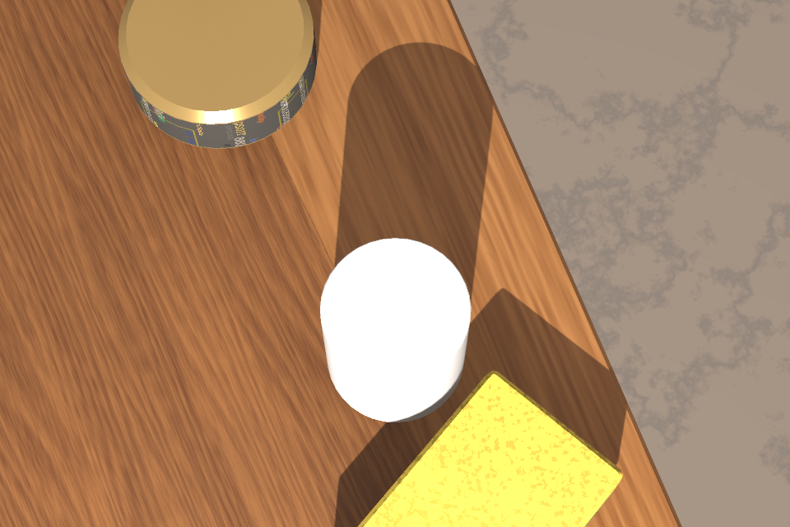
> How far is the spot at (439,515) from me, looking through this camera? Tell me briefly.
It's about 0.631 meters away.
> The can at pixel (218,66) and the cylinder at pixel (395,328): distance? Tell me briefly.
It comes to 0.151 meters.
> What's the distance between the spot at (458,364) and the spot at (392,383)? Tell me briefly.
Estimated: 0.039 meters.
